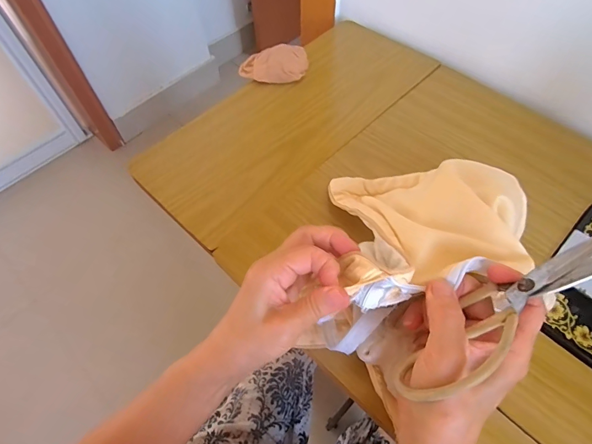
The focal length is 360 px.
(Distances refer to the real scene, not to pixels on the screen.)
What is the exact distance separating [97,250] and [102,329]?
301 mm

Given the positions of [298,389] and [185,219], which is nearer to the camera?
[185,219]

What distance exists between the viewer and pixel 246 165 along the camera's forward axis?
452 mm

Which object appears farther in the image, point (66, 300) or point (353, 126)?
point (66, 300)

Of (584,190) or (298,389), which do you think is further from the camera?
(298,389)

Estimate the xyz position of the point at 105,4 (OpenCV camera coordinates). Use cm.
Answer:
(-62.7, -71.4, 125.4)

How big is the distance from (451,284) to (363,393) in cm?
12.9

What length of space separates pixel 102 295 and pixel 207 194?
1.165 metres

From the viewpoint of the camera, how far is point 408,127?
18.70 inches

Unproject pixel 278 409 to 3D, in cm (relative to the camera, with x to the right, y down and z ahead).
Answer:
(-2.7, 28.7, 53.9)

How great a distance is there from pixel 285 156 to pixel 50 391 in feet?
4.570

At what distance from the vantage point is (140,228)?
1.408m

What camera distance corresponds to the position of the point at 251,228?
1.309 ft

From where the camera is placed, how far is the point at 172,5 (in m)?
1.383

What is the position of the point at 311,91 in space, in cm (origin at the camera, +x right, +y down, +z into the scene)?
(2.2, -17.8, 51.4)

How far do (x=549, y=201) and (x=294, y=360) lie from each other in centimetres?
43.0

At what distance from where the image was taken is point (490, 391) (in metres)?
0.207

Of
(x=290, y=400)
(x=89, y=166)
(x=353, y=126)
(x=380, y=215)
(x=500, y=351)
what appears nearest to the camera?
(x=500, y=351)

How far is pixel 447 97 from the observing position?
0.500 metres

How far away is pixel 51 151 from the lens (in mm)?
1506

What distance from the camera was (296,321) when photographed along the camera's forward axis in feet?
0.780

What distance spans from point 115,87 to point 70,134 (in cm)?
30.5

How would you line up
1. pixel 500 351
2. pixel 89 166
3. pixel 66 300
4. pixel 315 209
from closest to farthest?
pixel 500 351
pixel 315 209
pixel 66 300
pixel 89 166
